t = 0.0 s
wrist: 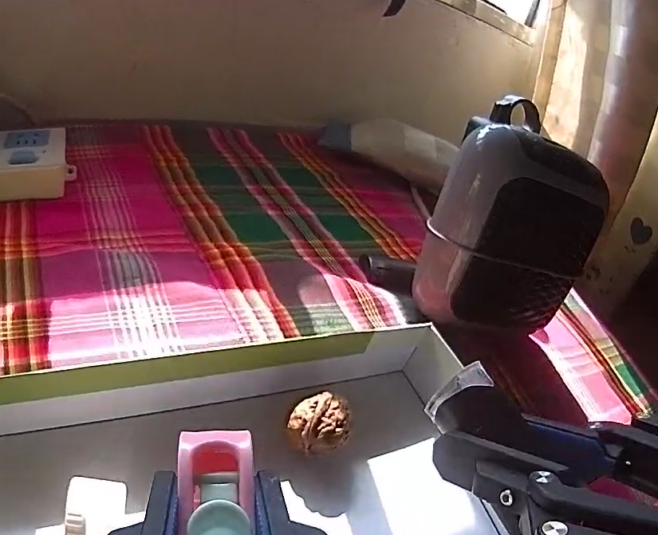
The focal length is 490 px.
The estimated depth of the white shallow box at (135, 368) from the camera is 16.7 cm.
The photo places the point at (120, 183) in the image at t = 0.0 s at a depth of 33.4 cm.
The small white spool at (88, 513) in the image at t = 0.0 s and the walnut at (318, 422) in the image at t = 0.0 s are 9.6 cm apart.
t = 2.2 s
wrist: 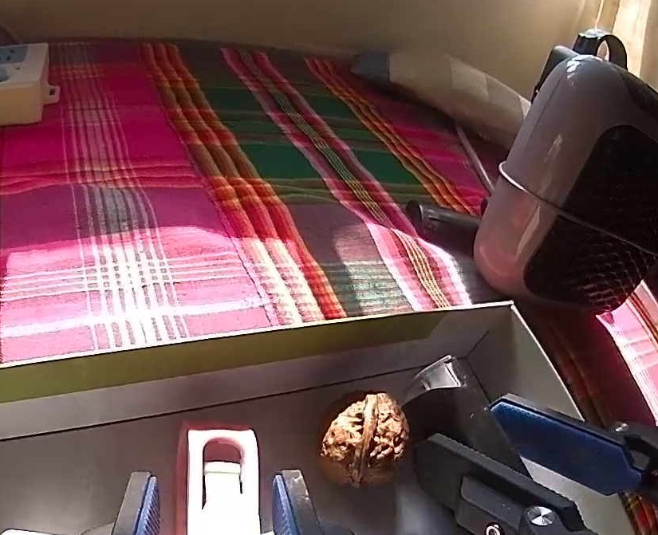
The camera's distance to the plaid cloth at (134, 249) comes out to 18.1 cm.
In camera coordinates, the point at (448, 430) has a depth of 14.3 cm.
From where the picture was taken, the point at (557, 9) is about 49.8 cm away.
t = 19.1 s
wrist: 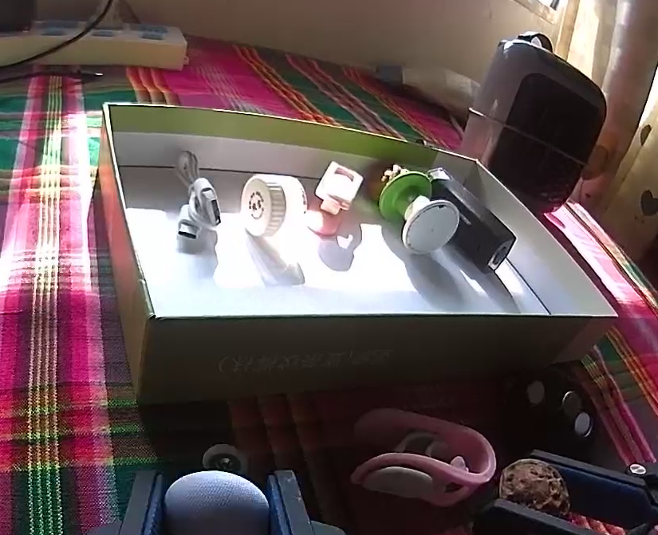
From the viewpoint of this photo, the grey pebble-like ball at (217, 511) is 9.6 cm away.
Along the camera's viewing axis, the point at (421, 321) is 15.5 cm out.
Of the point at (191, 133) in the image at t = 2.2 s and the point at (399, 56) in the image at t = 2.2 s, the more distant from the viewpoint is the point at (399, 56) in the image at t = 2.2 s.
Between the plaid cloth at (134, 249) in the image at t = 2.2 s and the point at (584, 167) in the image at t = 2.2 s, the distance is 19.0 cm.
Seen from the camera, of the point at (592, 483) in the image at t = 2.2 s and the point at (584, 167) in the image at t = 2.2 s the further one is the point at (584, 167) in the image at t = 2.2 s.
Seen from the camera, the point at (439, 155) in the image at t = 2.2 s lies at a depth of 35.7 cm.
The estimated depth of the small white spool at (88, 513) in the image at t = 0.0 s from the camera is 12.1 cm.
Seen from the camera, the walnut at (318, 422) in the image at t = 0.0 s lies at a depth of 18.8 cm.
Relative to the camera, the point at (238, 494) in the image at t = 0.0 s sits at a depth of 10.0 cm.
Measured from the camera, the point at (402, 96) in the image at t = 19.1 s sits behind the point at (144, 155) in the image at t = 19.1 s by 34.6 cm.
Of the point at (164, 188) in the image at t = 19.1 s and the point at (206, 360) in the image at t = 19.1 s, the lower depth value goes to the point at (206, 360) in the image at t = 19.1 s.
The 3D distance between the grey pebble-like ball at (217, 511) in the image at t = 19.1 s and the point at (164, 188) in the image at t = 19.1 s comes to 16.6 cm.
